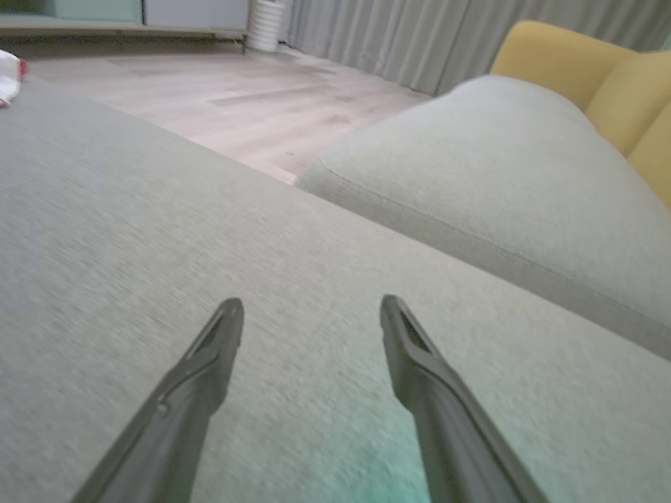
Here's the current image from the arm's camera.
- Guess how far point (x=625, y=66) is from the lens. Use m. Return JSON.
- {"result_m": 1.829}
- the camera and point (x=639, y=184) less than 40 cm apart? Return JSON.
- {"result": false}
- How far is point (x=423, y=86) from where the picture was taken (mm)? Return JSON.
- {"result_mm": 3341}
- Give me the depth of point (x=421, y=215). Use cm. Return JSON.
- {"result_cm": 39.5}
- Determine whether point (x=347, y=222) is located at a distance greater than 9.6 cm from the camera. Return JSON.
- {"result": true}
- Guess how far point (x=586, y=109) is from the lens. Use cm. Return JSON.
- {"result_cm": 214.4}
